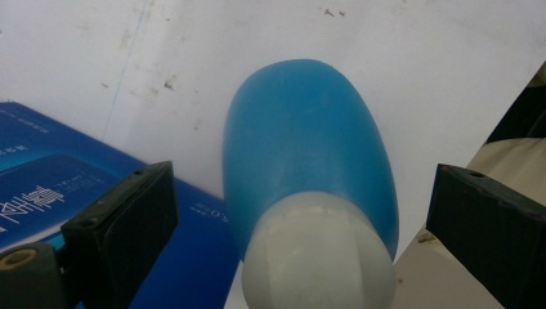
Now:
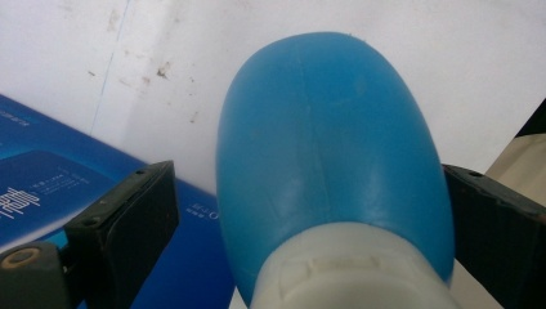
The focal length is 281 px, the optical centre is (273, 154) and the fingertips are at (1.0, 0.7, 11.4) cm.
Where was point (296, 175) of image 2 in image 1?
[279, 161]
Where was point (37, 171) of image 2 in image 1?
[59, 172]
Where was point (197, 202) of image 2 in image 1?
[200, 202]
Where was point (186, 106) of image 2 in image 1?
[190, 114]
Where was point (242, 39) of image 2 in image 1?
[241, 55]
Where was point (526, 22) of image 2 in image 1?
[490, 40]
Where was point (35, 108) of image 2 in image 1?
[53, 117]
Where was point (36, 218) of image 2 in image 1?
[62, 212]
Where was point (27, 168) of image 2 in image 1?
[50, 169]
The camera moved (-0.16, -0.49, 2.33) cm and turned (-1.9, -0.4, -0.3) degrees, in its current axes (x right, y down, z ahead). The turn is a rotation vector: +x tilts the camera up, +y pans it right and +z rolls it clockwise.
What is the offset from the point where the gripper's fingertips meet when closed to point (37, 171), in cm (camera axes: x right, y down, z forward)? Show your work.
Match in image 1: (59, 172)
Lens distortion: small
With the camera's turn undone = (59, 172) rotated by (1.9, 0.4, 0.3) degrees = (62, 161)
Disparity in x = 62 - 37 = 25 px
Pixels from centre = 62 - 273 = -211 px
Depth = (focal length * move right - pixels from centre * move ahead) / disparity = (281 * (-0.16) - (-211) * 2.33) / 25 = (-44.96 - (-491.63)) / 25 = 446.67 / 25 = 17.9 cm
Right of the camera: about -15.2 cm
Down from the camera: about 1.1 cm
From the fingertips = (right, down, depth) - fingertips = (-15.2, 1.1, 17.9) - (1.0, 0.7, 11.4) = (-16.2, 0.4, 6.5) cm
Between the fingers? no
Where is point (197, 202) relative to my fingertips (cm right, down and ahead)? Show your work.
Match in image 1: (200, 202)
Lens distortion: small
With the camera's turn undone = (200, 202) rotated by (1.9, 0.4, 0.3) degrees = (202, 192)
Disparity in y = 192 - 202 = -10 px
Pixels from centre = 192 - 154 = 38 px
Depth = (focal length * move down - pixels from centre * move ahead) / disparity = (281 * (-0.49) - 38 * 2.33) / (-10) = (-137.69 - 88.54) / (-10) = -226.23 / (-10) = 22.6 cm
Right of the camera = (x - centre x) * depth / focal length = (197 - 273) * 22.6 / 281 = -6.1 cm
Down from the camera = (y - centre y) * depth / focal length = (202 - 154) * 22.6 / 281 = 3.9 cm
From the fingertips = (right, down, depth) - fingertips = (-6.1, 3.9, 22.6) - (1.0, 0.7, 11.4) = (-7.1, 3.2, 11.2) cm
Between the fingers? no
